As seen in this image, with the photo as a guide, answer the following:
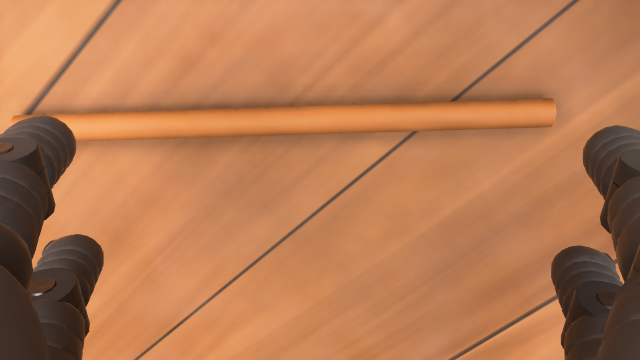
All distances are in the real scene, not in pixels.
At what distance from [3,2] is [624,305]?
0.220 meters

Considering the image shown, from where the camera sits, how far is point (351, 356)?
0.270 meters

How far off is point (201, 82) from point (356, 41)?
0.065 meters

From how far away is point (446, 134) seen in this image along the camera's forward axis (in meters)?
0.208

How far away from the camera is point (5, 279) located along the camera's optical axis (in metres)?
0.067

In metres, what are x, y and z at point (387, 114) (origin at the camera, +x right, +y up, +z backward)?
(0.027, 0.026, -0.193)

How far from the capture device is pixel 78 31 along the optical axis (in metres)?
0.191

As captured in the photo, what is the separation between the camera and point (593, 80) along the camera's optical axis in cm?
19.5

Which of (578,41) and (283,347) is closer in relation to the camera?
(578,41)

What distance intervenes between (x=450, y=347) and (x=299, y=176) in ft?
0.432

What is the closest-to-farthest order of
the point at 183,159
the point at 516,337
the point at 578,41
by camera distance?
1. the point at 578,41
2. the point at 183,159
3. the point at 516,337

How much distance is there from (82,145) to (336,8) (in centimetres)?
12.5

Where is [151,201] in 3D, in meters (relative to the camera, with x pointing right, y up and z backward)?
(-0.078, -0.010, -0.226)

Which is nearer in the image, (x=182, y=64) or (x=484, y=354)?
(x=182, y=64)

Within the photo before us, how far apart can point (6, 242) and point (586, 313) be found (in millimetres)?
121

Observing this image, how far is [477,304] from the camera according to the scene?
9.87 inches

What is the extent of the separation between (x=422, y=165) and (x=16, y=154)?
15.7 cm

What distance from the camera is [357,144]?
0.211m

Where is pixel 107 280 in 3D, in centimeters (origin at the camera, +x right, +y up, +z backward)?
(-10.9, -5.1, -24.8)

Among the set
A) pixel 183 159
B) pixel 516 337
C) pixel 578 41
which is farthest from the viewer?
pixel 516 337

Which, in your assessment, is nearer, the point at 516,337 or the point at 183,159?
the point at 183,159

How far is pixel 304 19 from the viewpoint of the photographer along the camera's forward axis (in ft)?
0.613

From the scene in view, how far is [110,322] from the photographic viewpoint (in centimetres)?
26.2
